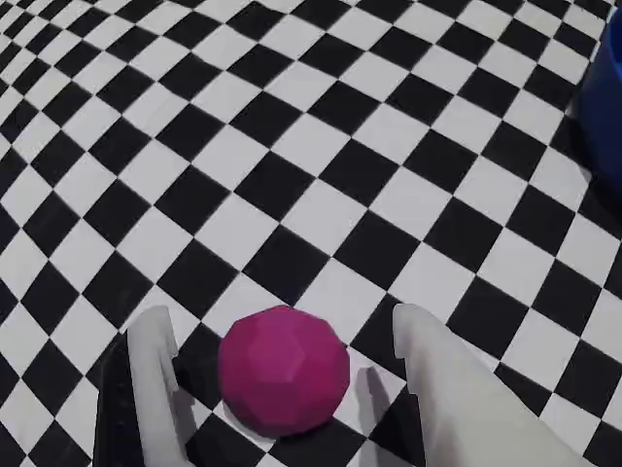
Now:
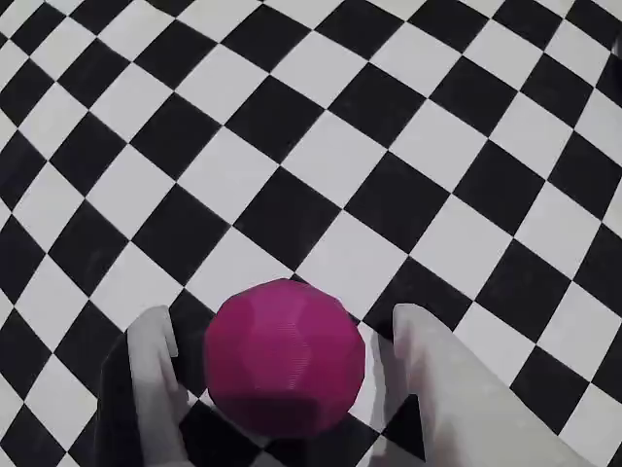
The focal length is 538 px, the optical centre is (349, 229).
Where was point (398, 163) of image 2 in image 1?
[377, 220]
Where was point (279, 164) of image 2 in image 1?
[279, 223]
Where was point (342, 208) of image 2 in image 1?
[331, 256]
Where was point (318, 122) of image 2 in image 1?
[310, 188]
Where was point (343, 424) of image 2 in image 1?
[335, 431]
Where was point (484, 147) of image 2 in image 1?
[449, 203]
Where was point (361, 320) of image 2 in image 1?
[348, 345]
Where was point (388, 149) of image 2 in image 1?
[368, 208]
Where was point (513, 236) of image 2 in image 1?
[476, 273]
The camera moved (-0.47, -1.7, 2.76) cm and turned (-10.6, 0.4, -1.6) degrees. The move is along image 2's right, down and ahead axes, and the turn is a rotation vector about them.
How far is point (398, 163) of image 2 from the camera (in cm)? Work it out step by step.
In image 1: (377, 220)
Lens distortion: small
Without the rotation = (377, 220) rotated by (10.6, -0.4, 1.6) degrees = (375, 120)
Parallax in y = 120 - 163 = -43 px
Pixels from centre = 120 - 229 = -109 px
Depth = (focal length × move down - pixels from centre × move ahead) / parallax = (538 × (-1.7) - (-109) × 2.76) / (-43) = (-914.6 - (-300.84)) / (-43) = -613.76 / (-43) = 14.3 cm
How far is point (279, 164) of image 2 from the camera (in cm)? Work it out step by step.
In image 1: (279, 223)
Lens distortion: small
Without the rotation = (279, 223) rotated by (10.6, -0.4, 1.6) degrees = (275, 120)
Parallax in y = 120 - 164 = -44 px
Pixels from centre = 120 - 229 = -109 px
Depth = (focal length × move down - pixels from centre × move ahead) / parallax = (538 × (-1.7) - (-109) × 2.76) / (-44) = (-914.6 - (-300.84)) / (-44) = -613.76 / (-44) = 13.9 cm
